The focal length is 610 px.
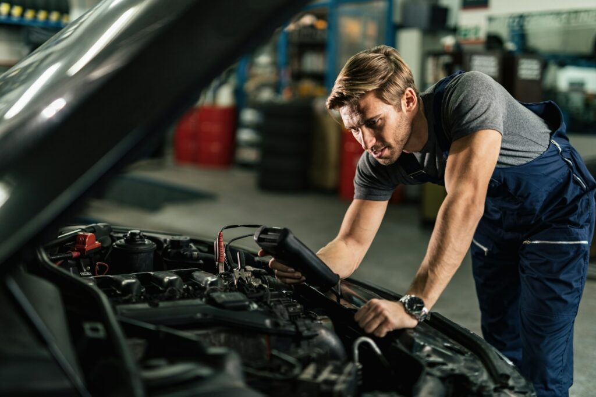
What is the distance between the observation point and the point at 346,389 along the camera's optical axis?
1.16 m

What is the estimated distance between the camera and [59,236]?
71.7 inches

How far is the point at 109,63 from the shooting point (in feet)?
3.79

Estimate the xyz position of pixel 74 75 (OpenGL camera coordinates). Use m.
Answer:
(-0.46, 0.25, -1.24)

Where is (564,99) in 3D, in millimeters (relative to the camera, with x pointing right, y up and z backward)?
(2452, 908, -5590)

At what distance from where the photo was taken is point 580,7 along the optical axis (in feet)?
18.2

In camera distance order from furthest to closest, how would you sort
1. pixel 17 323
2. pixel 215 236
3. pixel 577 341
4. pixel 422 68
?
pixel 422 68 → pixel 215 236 → pixel 577 341 → pixel 17 323

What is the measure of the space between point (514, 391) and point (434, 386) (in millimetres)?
191

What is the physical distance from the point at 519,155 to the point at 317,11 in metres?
7.33

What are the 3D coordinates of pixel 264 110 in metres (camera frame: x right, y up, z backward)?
(-0.39, 1.03, -7.08)

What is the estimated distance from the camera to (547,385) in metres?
2.01

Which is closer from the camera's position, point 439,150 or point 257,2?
point 257,2

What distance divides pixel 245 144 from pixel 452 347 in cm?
760

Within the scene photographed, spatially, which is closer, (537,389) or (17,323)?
(17,323)

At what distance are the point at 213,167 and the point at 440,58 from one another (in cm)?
445

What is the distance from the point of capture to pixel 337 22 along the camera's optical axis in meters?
7.41

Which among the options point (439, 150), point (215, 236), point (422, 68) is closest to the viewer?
point (439, 150)

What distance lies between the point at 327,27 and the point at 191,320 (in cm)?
769

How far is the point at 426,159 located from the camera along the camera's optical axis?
1.91 m

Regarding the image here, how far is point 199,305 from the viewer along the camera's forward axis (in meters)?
1.38

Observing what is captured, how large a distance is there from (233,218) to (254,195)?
1257 mm

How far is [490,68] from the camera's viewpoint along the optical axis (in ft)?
17.0

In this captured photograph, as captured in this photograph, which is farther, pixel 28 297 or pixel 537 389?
pixel 537 389
